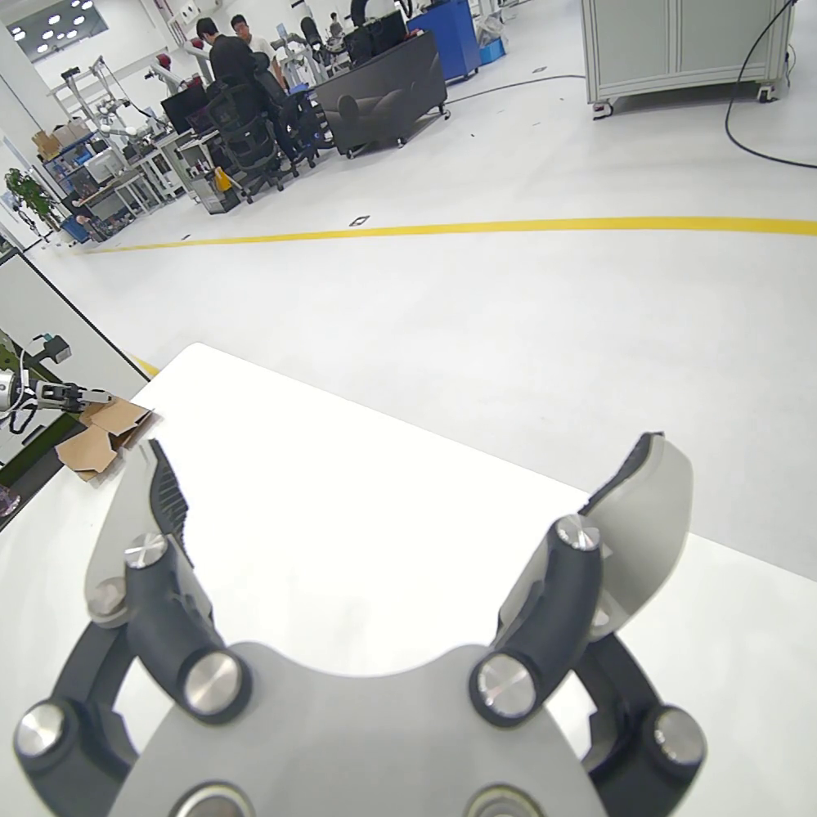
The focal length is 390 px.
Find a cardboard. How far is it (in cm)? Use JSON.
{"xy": [113, 424], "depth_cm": 64.8}
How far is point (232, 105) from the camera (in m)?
3.054
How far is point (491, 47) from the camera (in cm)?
407.8
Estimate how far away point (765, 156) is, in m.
1.574
